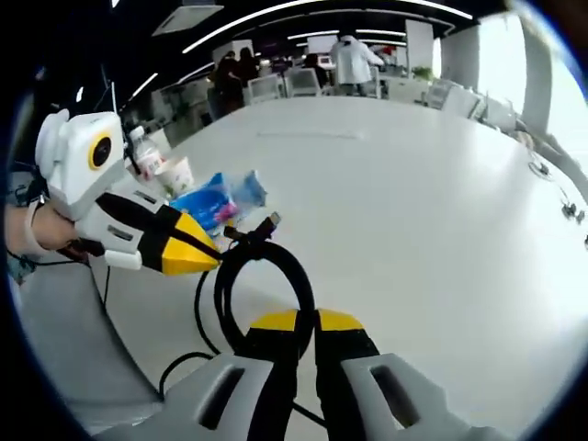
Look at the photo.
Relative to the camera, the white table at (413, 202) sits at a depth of 249 mm.
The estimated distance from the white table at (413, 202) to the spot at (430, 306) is 154 mm.
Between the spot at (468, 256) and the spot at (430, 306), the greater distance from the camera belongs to the spot at (468, 256).
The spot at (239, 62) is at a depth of 2244 mm.
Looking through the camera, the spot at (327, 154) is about 370 mm away.
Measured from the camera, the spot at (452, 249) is 185 mm away.
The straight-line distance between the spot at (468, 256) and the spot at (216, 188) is 361 mm.
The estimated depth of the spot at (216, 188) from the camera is 272 mm.
